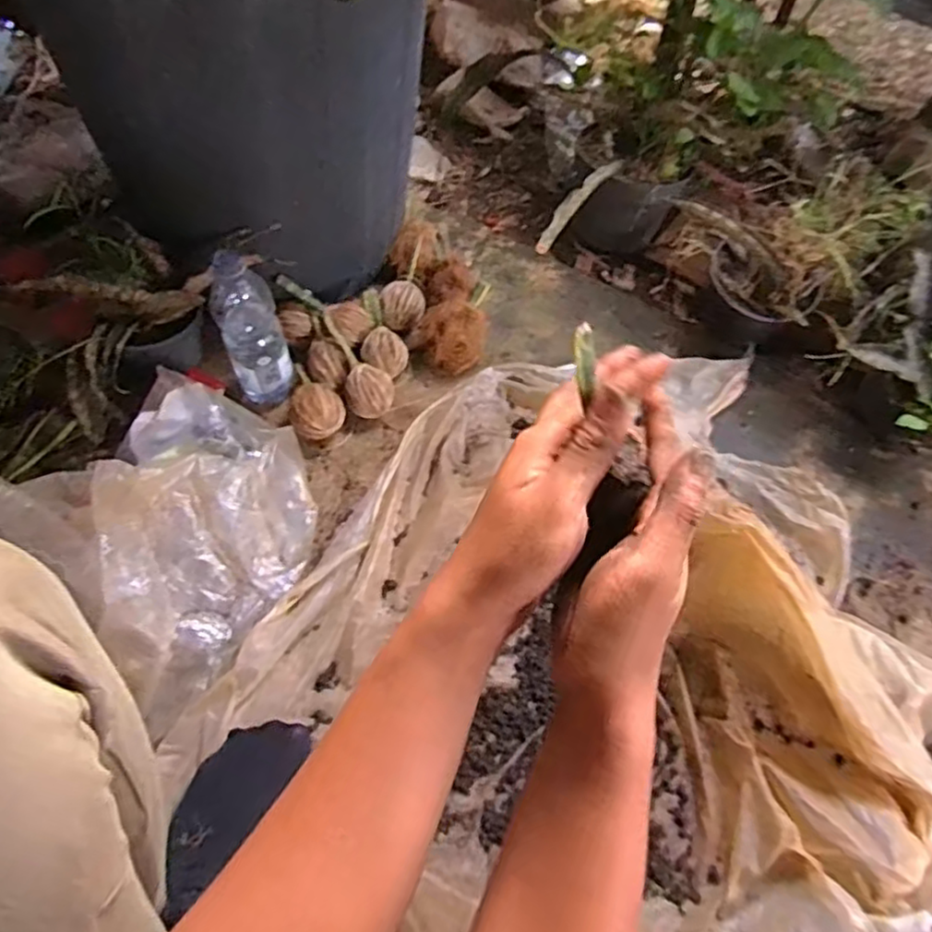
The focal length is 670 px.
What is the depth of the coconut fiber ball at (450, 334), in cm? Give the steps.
Endpoints: (454, 299), (454, 377)
True size ≈ 10.3 cm
Size in pixels = 377 - 299 = 78 px
Distance from the camera = focal length * true size / size in pixels = 670 * 10.3 / 78 = 88.5 cm
